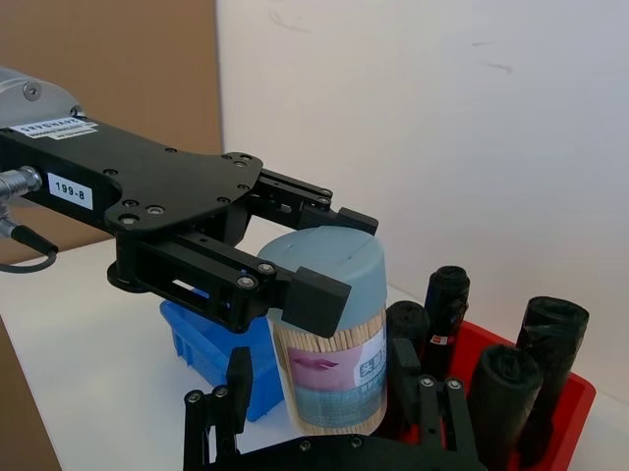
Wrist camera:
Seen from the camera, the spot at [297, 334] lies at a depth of 13.9 cm.
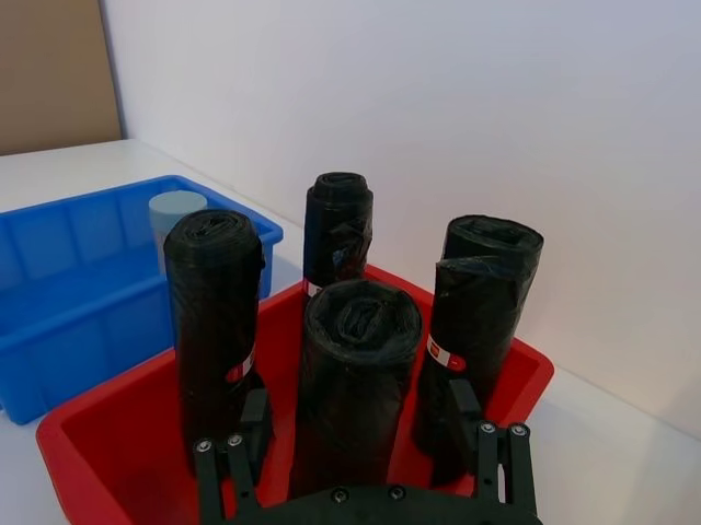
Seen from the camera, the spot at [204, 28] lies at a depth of 53.5 cm.
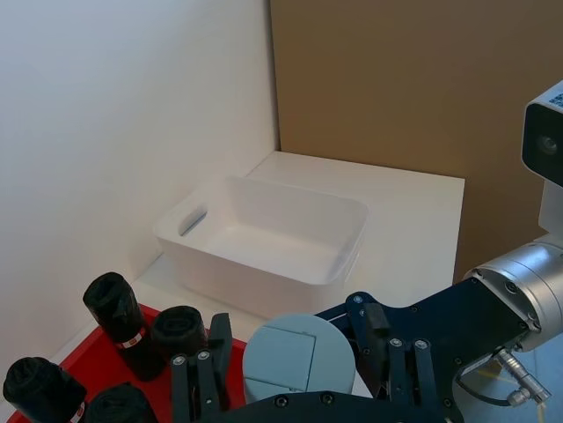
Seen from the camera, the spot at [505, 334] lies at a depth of 19.8 cm.
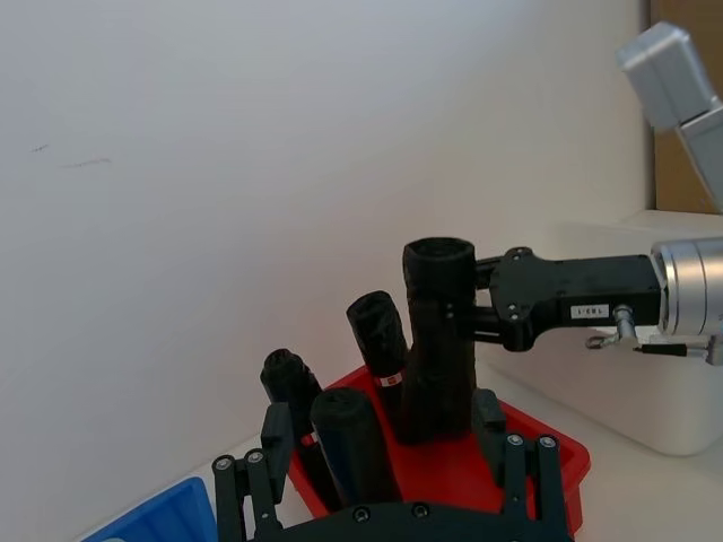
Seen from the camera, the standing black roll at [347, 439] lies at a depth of 27.3 cm.
